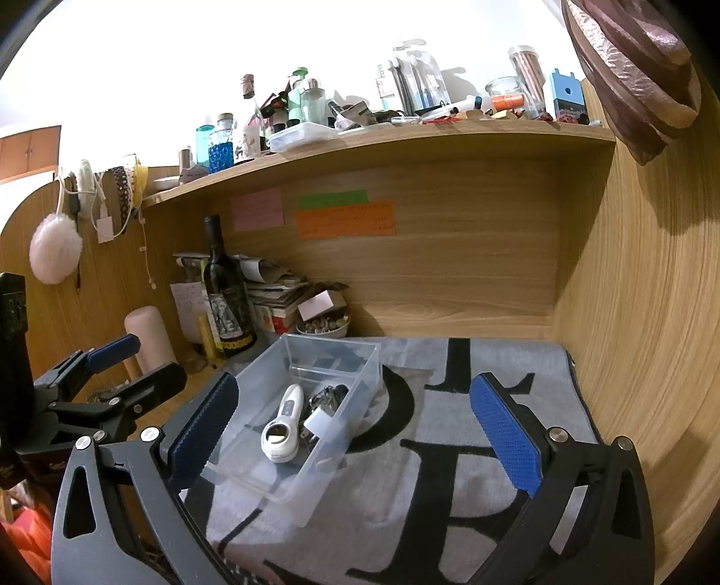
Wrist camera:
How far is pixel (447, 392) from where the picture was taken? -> It's 37.2 centimeters away.
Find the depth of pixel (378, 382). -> Approximately 39.6 centimeters.
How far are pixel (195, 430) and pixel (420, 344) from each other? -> approx 46.4 centimeters
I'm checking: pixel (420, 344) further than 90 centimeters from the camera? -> No
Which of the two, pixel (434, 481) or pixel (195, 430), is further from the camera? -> Pixel (434, 481), I'd say.
